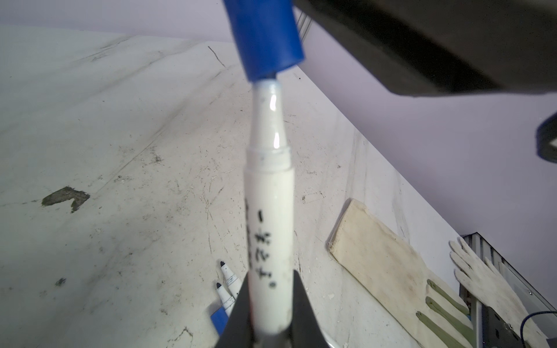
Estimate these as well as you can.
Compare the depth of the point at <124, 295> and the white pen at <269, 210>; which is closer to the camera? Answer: the white pen at <269, 210>
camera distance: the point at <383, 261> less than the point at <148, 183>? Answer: no
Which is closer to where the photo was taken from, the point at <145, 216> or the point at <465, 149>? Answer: the point at <145, 216>
